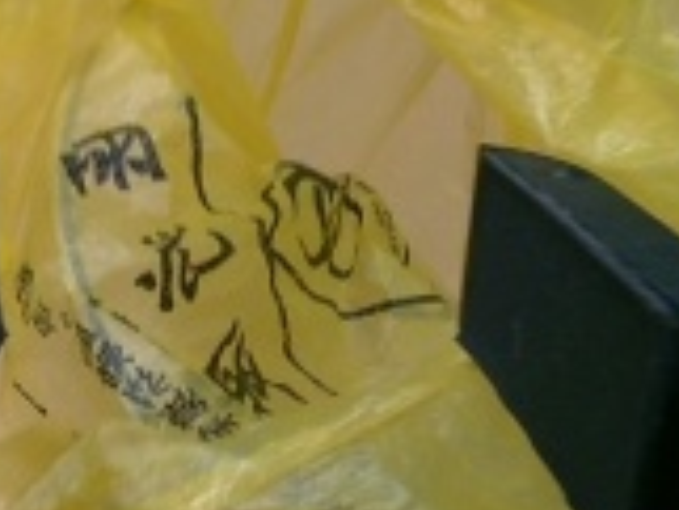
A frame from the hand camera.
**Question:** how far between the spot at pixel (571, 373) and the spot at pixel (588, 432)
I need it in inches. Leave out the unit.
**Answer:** 0.2

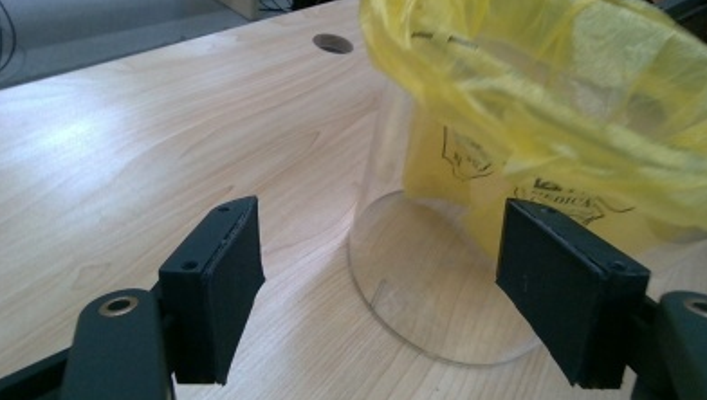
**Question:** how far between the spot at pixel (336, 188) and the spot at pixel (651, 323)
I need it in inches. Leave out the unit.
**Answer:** 9.5

